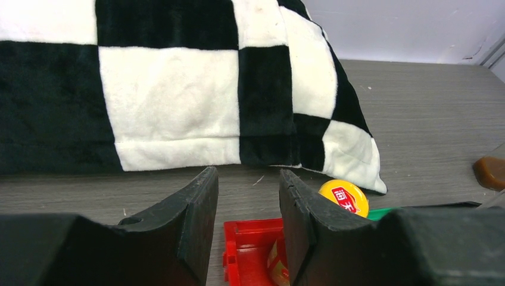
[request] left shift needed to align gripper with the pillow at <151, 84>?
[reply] Yes
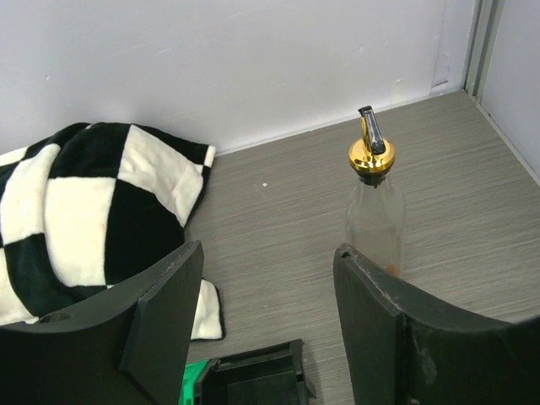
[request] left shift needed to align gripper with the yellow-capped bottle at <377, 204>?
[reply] No
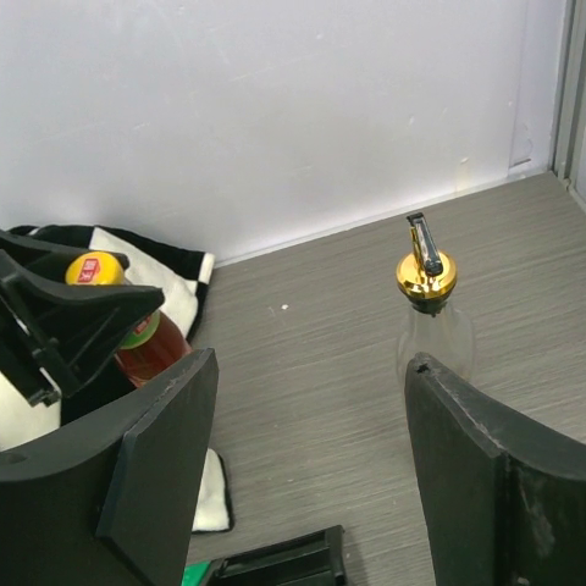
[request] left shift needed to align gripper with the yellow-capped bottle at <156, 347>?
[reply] Yes
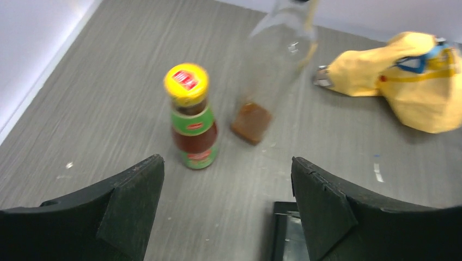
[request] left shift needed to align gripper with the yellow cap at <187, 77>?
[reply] Yes
